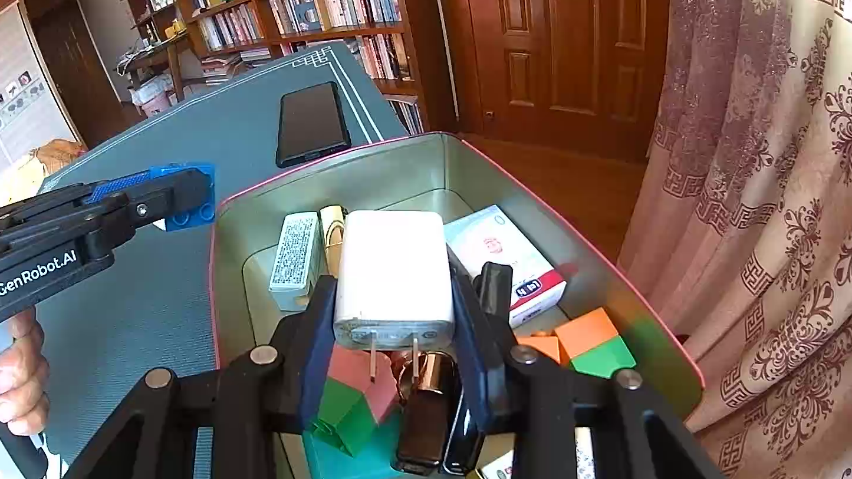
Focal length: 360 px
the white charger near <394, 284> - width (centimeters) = 3
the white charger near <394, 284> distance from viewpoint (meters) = 0.11
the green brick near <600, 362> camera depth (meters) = 0.14
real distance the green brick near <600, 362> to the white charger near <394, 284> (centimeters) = 11
